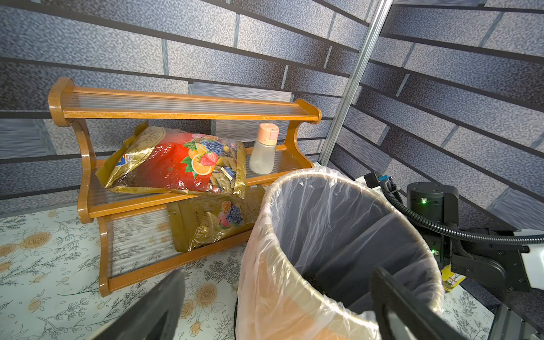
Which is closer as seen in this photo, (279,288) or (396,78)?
(279,288)

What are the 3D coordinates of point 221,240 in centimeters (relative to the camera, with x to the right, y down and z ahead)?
(-13.2, 16.3, 46.8)

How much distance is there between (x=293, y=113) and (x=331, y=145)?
0.52 metres

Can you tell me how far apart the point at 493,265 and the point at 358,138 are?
0.64m

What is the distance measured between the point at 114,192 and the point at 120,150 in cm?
7.3

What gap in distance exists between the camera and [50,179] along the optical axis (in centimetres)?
44.7

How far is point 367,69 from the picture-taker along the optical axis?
2.539ft

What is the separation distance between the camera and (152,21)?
39.9 cm

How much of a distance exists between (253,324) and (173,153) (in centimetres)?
29.7

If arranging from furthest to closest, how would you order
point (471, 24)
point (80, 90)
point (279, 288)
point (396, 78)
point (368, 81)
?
point (368, 81)
point (396, 78)
point (471, 24)
point (80, 90)
point (279, 288)

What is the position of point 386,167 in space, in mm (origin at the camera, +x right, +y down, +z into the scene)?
(442, -7, 757)

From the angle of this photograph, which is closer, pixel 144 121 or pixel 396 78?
pixel 144 121

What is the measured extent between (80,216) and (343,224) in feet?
1.41

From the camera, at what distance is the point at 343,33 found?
0.69 metres

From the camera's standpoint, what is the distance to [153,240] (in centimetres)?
44.7

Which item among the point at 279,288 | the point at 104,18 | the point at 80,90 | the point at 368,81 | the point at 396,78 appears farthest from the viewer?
the point at 368,81

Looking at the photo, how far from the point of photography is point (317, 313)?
163 mm

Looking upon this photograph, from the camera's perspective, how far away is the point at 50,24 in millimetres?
330

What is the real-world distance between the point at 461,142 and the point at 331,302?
673 mm

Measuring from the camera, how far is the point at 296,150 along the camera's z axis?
596 millimetres

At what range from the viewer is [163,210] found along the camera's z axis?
0.51 metres

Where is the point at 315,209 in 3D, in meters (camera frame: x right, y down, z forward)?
(0.075, 0.070, 0.351)
